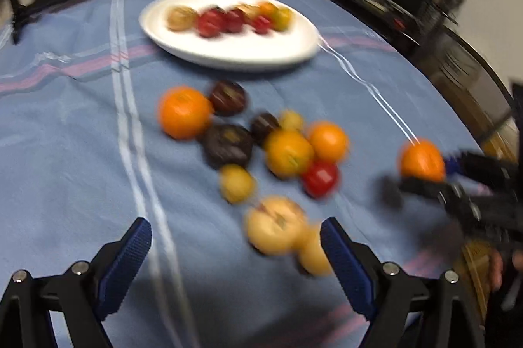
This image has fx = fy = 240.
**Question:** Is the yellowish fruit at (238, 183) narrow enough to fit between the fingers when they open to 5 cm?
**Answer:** Yes

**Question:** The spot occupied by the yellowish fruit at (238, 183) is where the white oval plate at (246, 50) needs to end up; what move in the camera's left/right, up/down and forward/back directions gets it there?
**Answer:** 1.4 cm to the left, then 16.0 cm down, then 13.0 cm back

